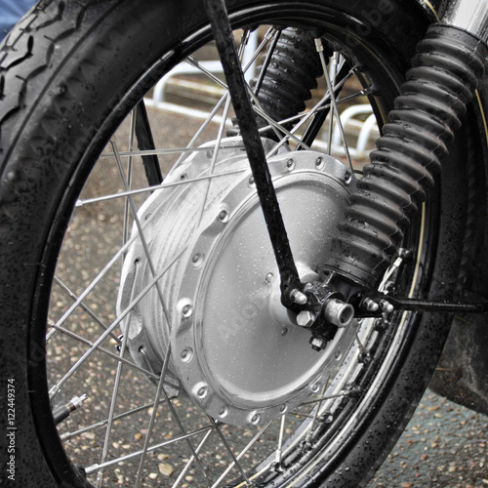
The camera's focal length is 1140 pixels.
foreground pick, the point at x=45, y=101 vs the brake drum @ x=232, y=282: the point at x=45, y=101
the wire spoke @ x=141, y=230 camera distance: 81 cm
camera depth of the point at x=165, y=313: 81 cm
